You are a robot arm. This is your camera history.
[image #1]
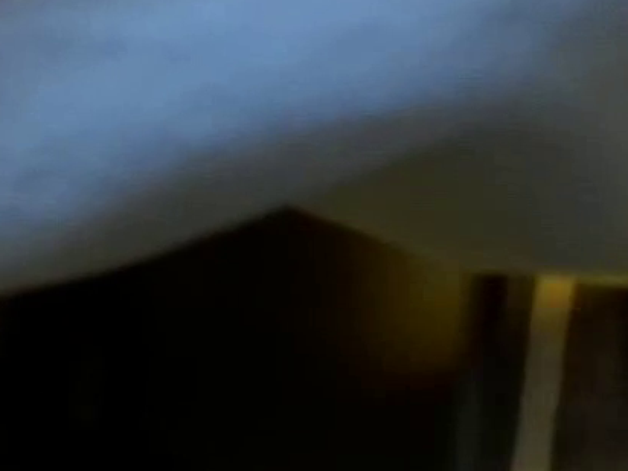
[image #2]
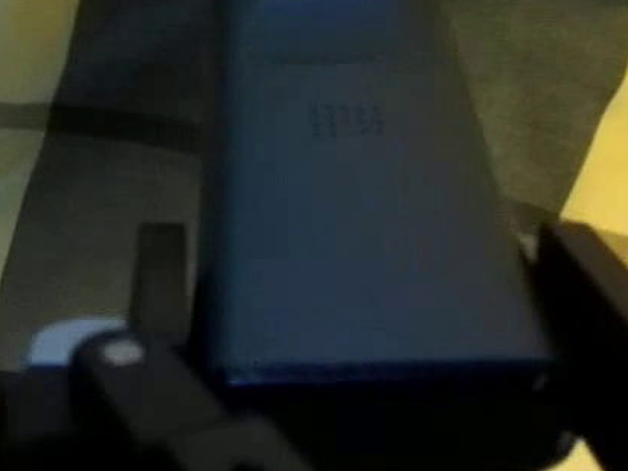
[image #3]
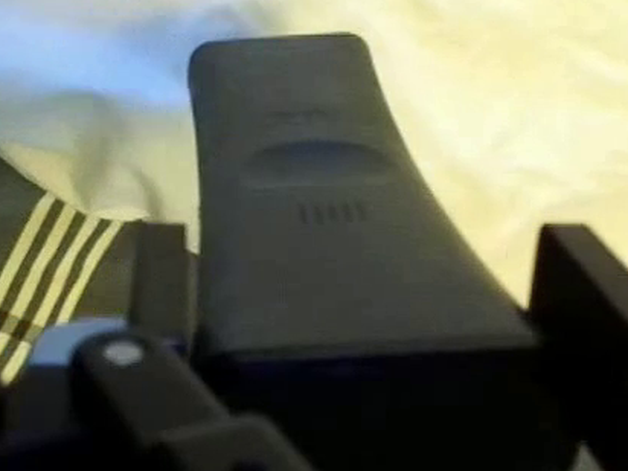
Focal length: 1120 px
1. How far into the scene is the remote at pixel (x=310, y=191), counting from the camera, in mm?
198 millimetres
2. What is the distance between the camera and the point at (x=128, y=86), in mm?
376 millimetres
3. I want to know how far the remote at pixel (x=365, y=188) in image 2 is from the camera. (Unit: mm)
163 millimetres
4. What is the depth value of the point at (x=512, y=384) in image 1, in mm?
153 millimetres
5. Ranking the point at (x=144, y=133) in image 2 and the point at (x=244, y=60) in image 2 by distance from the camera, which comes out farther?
The point at (x=144, y=133) in image 2
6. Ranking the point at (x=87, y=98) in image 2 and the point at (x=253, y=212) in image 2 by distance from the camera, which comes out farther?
The point at (x=87, y=98) in image 2
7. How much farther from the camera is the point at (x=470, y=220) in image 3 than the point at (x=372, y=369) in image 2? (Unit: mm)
285 millimetres
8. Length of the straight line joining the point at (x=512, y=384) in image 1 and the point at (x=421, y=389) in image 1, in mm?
15 millimetres
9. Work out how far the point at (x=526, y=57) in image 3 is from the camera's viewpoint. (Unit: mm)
410 millimetres
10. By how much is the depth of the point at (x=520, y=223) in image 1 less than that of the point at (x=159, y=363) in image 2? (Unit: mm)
32 millimetres
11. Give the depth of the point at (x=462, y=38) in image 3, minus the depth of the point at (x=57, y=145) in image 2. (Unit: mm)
91 millimetres
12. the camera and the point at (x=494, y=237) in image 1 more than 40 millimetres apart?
Yes
